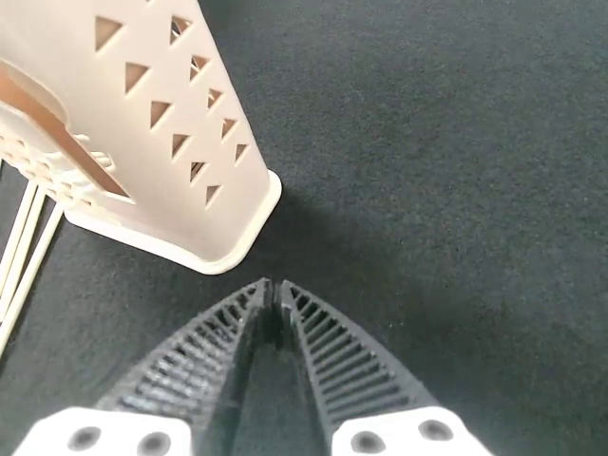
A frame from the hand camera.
Depth difference? pixel [487, 67] vs. pixel [171, 360]. [millimetres] Roughly is fine. Digits only.
Answer: 131
Could you estimate how much farther pixel [18, 296] is from the camera than pixel [542, 127], in millimetres? Roughly is fine. Digits only.
Answer: 39
Where along the depth axis is pixel [339, 351], counting from the camera, in millimetres? Roughly is fine. Digits only.
Answer: 102
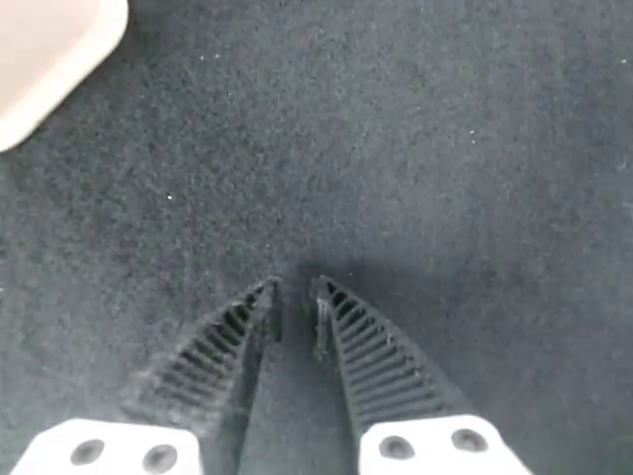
Depth difference? pixel [246, 40] vs. pixel [416, 361]. [millimetres] Roughly is fine. Digits only.
Answer: 58
Where along the depth axis is pixel [386, 352], counting from the camera, in millimetres? Roughly is fine. Digits only.
Answer: 99
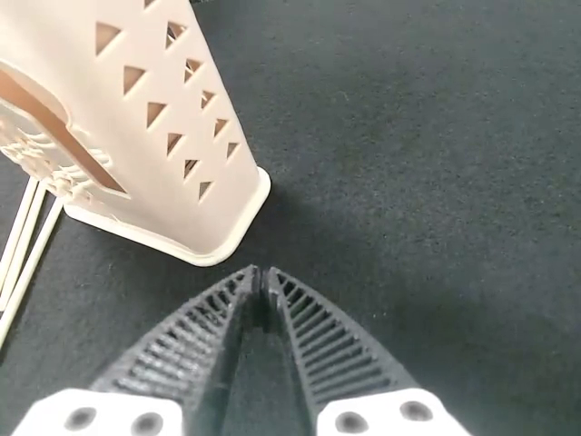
Where along the depth axis is pixel [542, 24], counting from the camera, in millimetres? Roughly is fine. Digits only.
Answer: 233
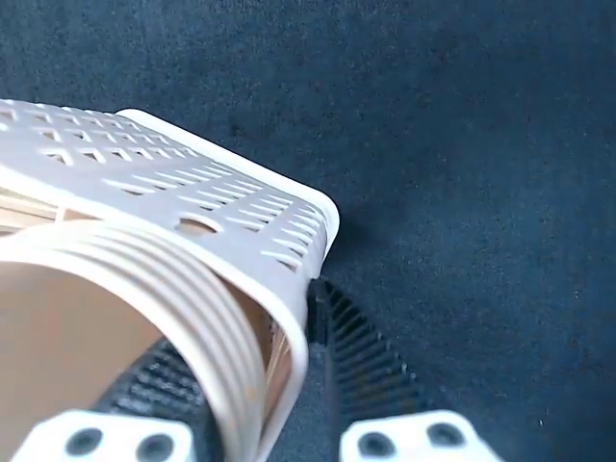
Where along the depth axis is pixel [442, 125], counting from the camera, in millimetres? Roughly is fine. Digits only.
Answer: 216
